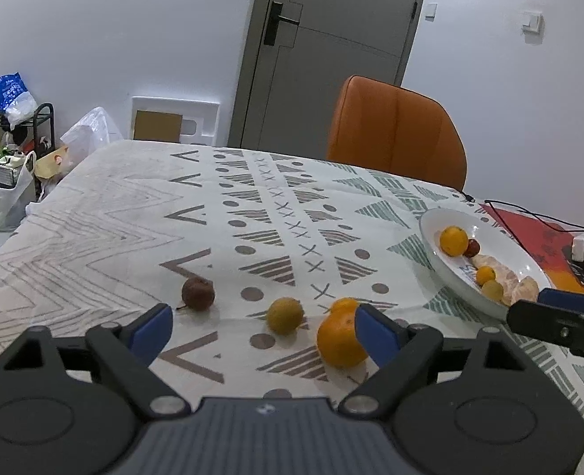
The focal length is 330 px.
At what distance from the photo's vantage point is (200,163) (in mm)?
442

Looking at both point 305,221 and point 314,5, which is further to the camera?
point 314,5

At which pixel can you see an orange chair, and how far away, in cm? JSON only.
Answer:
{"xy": [396, 130], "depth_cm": 85.0}

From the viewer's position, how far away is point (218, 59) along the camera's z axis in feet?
4.679

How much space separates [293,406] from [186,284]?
0.185 metres

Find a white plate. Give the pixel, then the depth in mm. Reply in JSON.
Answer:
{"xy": [447, 271], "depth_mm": 300}

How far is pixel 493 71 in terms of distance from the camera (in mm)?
1022

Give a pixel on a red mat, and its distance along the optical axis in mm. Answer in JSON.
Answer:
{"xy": [536, 235], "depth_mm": 592}

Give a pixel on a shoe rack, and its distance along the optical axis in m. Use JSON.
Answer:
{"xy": [2, 146], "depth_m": 1.154}

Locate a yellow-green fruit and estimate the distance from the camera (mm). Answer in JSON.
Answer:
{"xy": [285, 315], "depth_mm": 229}

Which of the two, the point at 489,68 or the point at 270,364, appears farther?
the point at 489,68

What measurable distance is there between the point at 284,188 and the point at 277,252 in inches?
5.91

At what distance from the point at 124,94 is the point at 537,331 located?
1769 millimetres

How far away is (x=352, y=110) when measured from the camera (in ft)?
2.406

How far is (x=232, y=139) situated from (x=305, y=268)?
4.958 ft

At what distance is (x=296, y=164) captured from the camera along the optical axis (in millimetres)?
514

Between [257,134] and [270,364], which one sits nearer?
[270,364]

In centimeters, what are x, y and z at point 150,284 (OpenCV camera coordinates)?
(-10.7, 3.7, 23.3)

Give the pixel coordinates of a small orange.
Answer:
(343, 305)

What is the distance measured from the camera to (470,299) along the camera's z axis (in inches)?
11.39

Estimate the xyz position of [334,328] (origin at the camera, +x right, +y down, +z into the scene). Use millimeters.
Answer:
(28, 60, 212)

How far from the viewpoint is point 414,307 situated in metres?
0.292

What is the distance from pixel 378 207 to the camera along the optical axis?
0.446 meters
